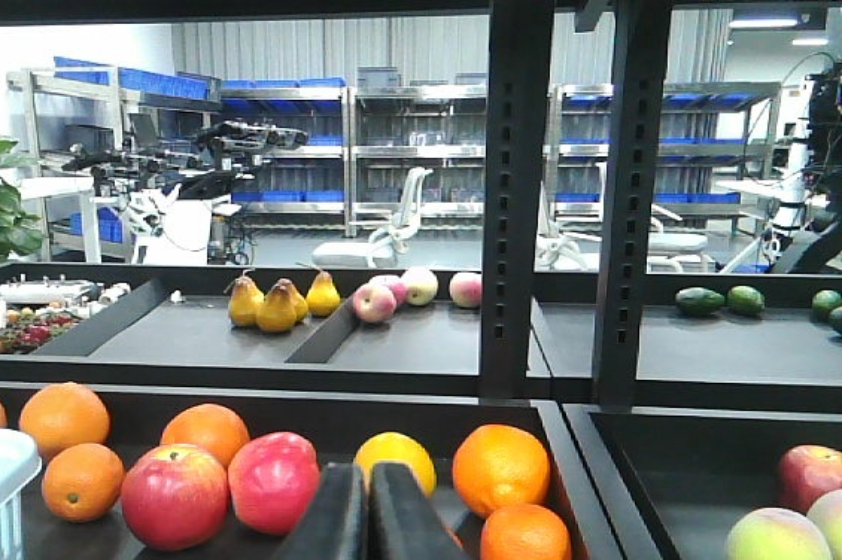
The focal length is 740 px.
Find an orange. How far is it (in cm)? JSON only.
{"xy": [502, 462], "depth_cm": 68.5}
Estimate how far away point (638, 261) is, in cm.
79.2
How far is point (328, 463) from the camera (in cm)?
85.1
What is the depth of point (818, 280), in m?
1.461
